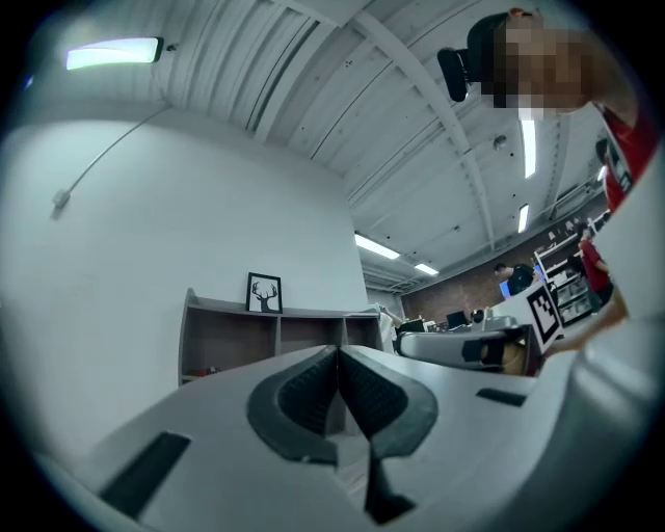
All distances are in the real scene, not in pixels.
Query: So how far is pixel (397, 209) from pixel (237, 217)? Round it.
Result: 2.2 m
Query: From the camera's viewpoint, is pixel (237, 217) closer in than pixel (236, 330)? Answer yes or no.
Result: no
Query: Judging from the image, how far is pixel (406, 191) from pixel (259, 217)? Round it.
Result: 2.0 m
Query: How far into the scene is pixel (435, 329), counting from the camera? Round it.
Result: 2.2 m
Query: Give me the range from the camera to pixel (439, 257). Round it.
Result: 3.8 m
Query: Checking: how far is pixel (406, 191) from my camera right now? Round it.
Result: 2.0 m
